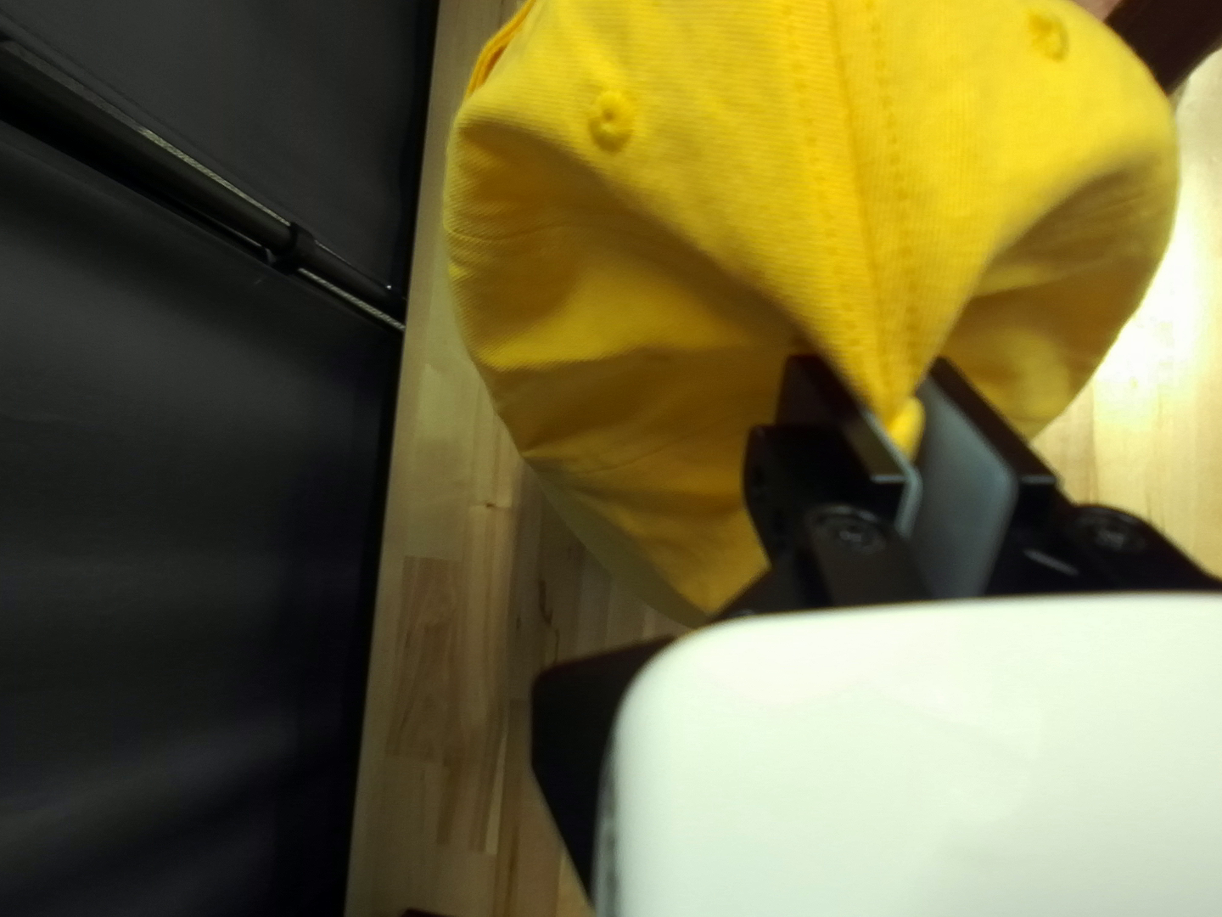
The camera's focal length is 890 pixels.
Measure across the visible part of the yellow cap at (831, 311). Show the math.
Real span ≈ 12.0 cm
Opposite edges: (458, 311), (1135, 311)
Span in the image = 1135 − 458 = 677 px
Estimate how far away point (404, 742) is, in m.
0.666
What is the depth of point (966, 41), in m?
0.121
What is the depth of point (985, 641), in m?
0.074
